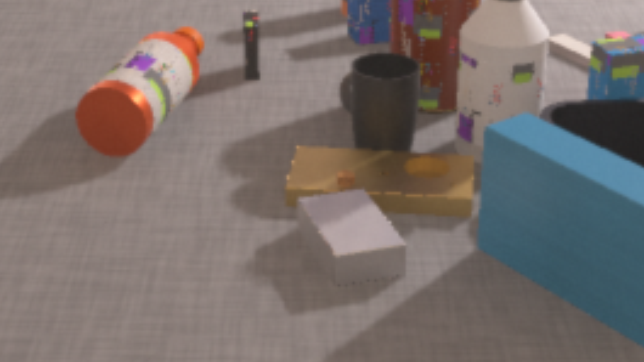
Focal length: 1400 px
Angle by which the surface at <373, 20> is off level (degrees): 90 deg
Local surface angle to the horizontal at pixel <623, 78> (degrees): 90 deg
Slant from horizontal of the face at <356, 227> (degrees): 0 deg
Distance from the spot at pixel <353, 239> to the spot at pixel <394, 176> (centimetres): 11 cm
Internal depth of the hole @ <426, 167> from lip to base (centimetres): 1 cm
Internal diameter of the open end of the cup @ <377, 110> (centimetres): 5 cm
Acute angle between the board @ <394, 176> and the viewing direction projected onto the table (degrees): 84 deg
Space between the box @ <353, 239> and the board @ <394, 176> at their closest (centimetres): 1 cm
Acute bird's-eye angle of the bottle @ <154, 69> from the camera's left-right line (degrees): 75 deg
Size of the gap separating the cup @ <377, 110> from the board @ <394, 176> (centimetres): 1 cm
